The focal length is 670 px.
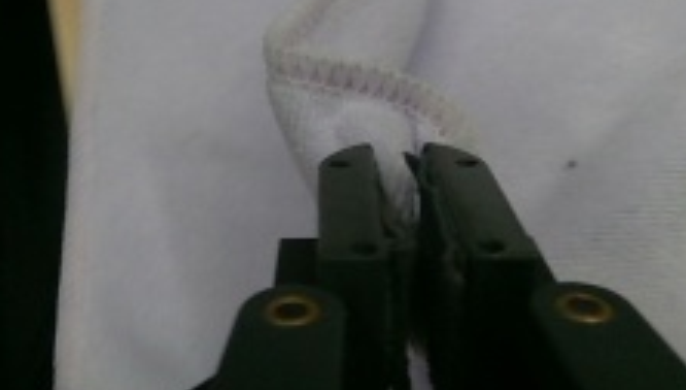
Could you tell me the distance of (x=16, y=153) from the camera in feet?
0.827

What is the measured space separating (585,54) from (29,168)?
0.199 metres

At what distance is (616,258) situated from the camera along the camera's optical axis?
0.149 metres

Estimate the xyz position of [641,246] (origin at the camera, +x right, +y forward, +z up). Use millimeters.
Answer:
(65, 148, -11)

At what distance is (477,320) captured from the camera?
0.076m

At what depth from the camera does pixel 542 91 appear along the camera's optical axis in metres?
0.165

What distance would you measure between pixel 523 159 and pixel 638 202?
27 mm

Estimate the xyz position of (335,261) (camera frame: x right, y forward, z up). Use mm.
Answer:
(-1, 77, -7)

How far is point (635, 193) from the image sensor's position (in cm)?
15.3

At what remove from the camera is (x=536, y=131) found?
16.3 centimetres

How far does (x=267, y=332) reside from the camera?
0.068m

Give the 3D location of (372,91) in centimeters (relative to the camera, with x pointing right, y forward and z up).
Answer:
(0.5, 12.1, 1.9)

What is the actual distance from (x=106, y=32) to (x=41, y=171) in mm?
83

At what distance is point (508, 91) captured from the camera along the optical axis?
166mm

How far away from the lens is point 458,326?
2.99 inches
